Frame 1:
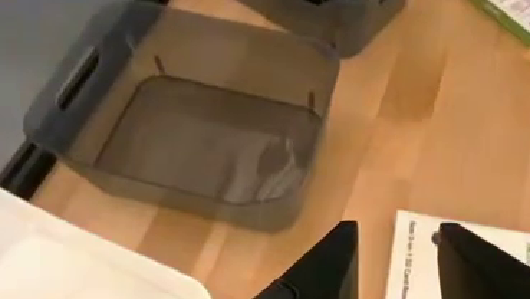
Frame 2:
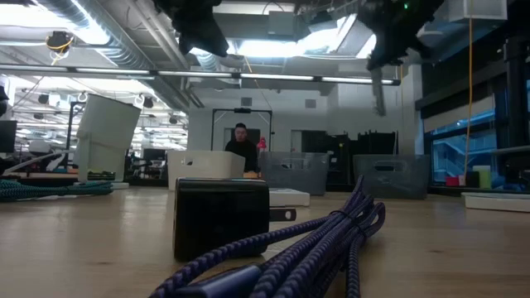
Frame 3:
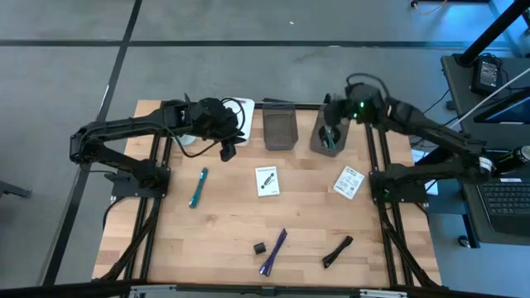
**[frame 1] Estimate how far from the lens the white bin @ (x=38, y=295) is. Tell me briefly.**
Somewhere near 35.8 centimetres.

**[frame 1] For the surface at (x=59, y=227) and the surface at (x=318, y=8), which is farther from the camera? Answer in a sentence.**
That's the surface at (x=318, y=8).

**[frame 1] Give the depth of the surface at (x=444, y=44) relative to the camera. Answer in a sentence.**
It's 45.3 centimetres away.

